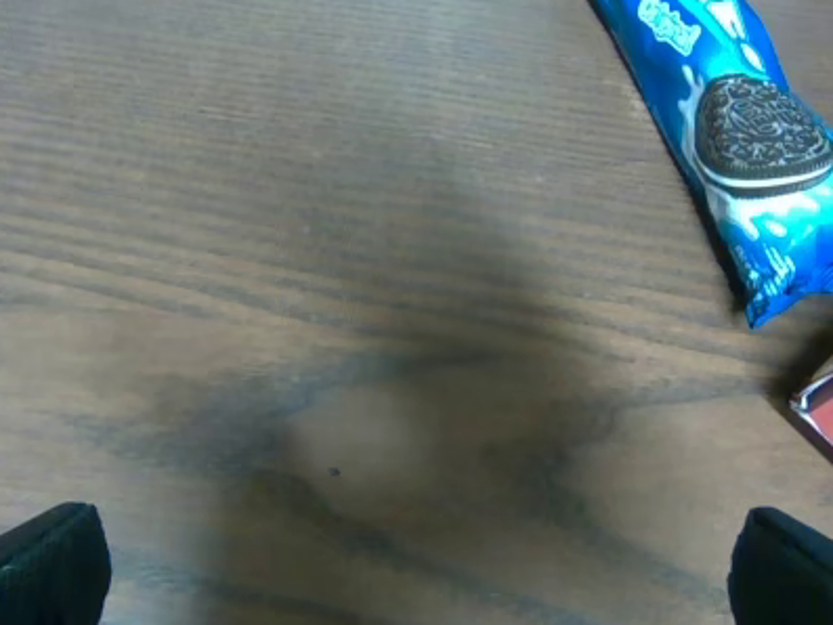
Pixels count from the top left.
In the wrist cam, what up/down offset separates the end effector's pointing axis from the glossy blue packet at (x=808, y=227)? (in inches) up: 0.2 inches
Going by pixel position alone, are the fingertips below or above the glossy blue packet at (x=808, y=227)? below
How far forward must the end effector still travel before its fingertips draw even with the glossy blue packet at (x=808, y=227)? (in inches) approximately 4.6 inches
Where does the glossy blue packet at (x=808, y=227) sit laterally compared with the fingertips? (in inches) right: 4.5 inches
